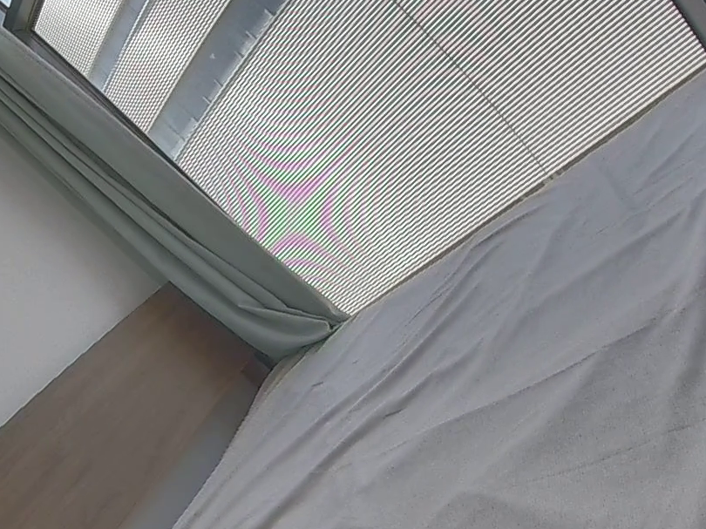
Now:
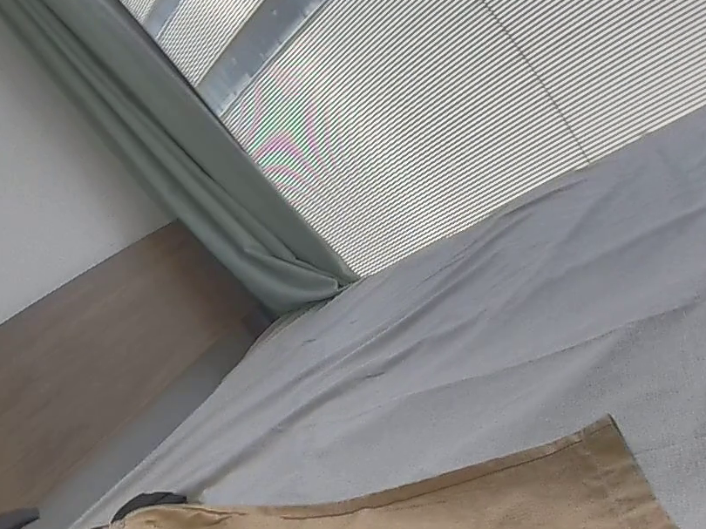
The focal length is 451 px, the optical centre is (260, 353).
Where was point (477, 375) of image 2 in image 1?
[486, 403]
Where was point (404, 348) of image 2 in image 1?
[414, 383]
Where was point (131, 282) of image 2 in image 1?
[134, 350]
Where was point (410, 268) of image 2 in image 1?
[397, 302]
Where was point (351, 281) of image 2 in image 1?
[341, 320]
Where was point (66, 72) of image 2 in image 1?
[40, 154]
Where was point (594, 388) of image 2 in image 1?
[584, 404]
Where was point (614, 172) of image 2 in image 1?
[568, 195]
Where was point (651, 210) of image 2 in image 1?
[608, 234]
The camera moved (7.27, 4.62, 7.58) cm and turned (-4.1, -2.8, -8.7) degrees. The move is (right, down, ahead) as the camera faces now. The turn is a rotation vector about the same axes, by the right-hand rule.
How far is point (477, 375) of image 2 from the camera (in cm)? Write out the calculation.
Match in image 1: (486, 403)
Lens distortion: too large to triangulate
Estimated depth ≈ 43.5 cm
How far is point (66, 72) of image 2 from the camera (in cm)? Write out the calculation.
Match in image 1: (40, 154)
Lens distortion: too large to triangulate
Estimated depth ≈ 127.3 cm
